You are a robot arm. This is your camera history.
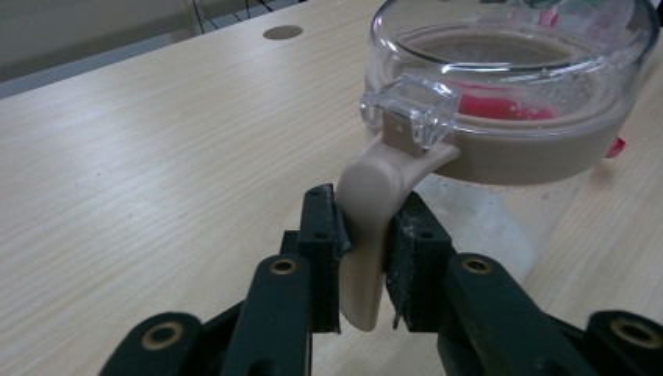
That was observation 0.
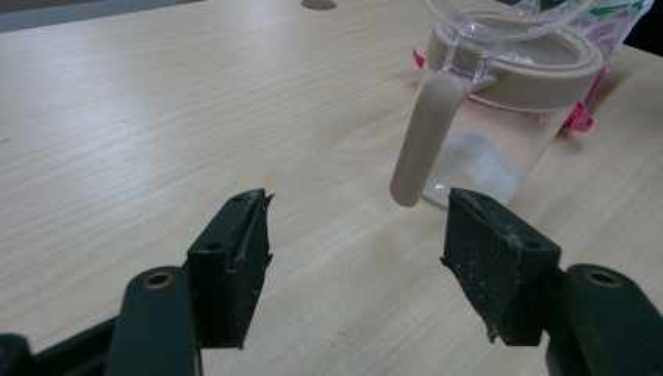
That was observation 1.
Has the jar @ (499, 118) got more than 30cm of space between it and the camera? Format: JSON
{"answer": false}
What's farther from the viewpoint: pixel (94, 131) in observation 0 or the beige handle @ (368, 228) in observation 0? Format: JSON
{"answer": "pixel (94, 131) in observation 0"}
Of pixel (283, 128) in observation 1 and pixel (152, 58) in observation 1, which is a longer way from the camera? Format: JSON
{"answer": "pixel (152, 58) in observation 1"}
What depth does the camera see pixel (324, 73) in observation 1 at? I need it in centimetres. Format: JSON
{"answer_cm": 32.0}
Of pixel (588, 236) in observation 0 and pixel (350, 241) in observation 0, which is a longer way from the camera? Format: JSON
{"answer": "pixel (588, 236) in observation 0"}
